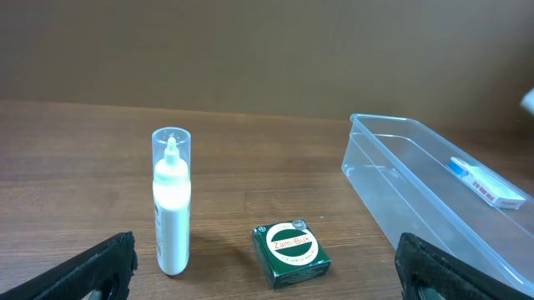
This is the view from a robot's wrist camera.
3D distance between the green Zam-Buk box at (295, 262) and the white calamine lotion bottle at (171, 137): 16.8 cm
the green Zam-Buk box at (295, 262) grasp width: 6.4 cm
the white calamine lotion bottle at (171, 137) width (real): 2.7 cm
lens-to-green Zam-Buk box at (295, 262) distance: 26.7 cm
